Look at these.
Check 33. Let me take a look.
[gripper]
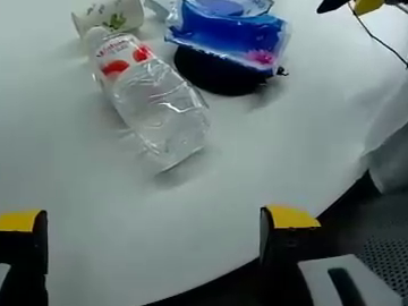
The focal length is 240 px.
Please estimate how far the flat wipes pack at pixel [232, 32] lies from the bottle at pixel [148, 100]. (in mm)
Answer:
~142 mm
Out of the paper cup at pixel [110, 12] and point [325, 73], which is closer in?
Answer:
The paper cup at pixel [110, 12].
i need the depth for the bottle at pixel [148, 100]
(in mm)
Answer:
About 171 mm from the camera.
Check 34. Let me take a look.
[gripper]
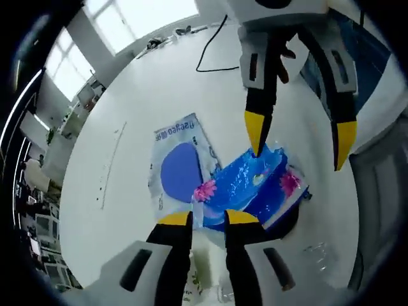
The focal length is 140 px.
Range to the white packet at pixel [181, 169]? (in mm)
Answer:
Looks like 224 mm.
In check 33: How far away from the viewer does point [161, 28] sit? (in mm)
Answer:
It's 303 mm away.
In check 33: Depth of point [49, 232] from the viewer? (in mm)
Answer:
Close to 142 mm.
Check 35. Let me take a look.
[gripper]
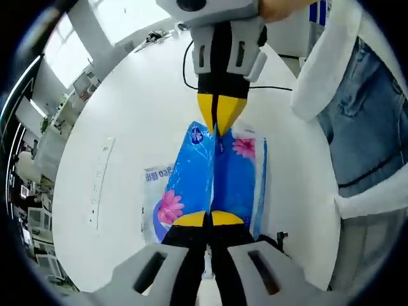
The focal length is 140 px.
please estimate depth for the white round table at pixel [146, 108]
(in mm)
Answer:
It's roughly 360 mm from the lens.
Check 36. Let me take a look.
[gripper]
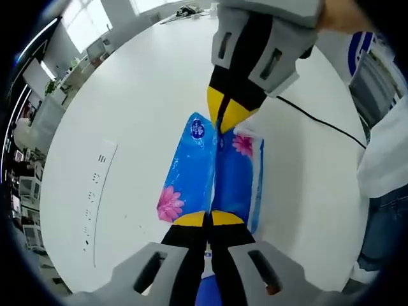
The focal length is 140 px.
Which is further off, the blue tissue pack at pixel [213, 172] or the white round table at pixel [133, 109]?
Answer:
That would be the white round table.
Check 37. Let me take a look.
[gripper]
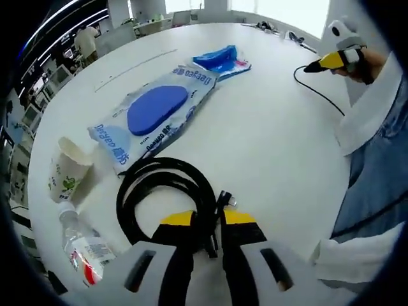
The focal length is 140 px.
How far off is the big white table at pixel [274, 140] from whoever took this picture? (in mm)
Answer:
Estimated at 169 mm.
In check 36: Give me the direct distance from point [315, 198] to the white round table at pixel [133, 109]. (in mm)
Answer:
That's roughly 365 mm.
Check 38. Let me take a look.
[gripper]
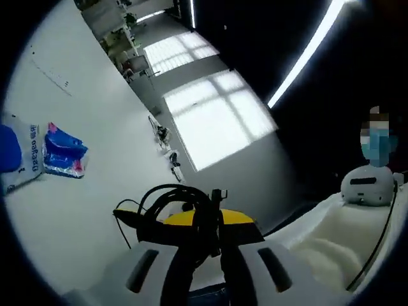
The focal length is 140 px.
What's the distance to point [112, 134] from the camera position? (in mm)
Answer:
Point [112, 134] sits about 443 mm away.
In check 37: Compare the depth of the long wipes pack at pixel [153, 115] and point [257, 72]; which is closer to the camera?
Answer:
It's the long wipes pack at pixel [153, 115].
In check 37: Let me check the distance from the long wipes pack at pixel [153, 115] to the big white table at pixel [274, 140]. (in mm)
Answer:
The distance is about 172 mm.
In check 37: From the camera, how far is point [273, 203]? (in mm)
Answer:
Close to 130 mm.
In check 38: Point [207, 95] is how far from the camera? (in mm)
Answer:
Somewhere near 2592 mm.
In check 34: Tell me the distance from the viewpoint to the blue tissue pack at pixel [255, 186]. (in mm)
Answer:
The camera is 154 mm from the blue tissue pack at pixel [255, 186].
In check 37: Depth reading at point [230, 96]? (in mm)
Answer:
210 mm.
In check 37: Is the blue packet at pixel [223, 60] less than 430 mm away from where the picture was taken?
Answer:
Yes
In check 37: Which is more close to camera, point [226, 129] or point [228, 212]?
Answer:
The nearer one is point [228, 212].
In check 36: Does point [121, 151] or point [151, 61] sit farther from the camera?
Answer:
Point [151, 61] is farther.
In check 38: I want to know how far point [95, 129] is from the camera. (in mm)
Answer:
328 mm.
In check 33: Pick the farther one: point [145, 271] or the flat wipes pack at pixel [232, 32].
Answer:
Looks like the flat wipes pack at pixel [232, 32].
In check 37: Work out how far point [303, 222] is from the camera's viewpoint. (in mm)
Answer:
Roughly 114 mm from the viewpoint.
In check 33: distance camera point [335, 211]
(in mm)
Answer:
Looks like 182 mm.
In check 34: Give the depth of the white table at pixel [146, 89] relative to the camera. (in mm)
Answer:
About 454 mm.
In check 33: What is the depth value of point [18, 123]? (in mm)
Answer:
I'd estimate 186 mm.
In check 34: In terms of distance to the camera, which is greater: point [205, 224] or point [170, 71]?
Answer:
Point [170, 71] is further.
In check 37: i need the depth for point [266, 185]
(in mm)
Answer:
139 mm.
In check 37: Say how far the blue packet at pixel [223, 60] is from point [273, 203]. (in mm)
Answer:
Around 294 mm.
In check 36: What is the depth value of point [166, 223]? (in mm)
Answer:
Around 154 mm.
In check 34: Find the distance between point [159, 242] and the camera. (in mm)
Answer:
It's about 62 mm away.
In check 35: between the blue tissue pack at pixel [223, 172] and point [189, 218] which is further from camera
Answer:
It's the blue tissue pack at pixel [223, 172].
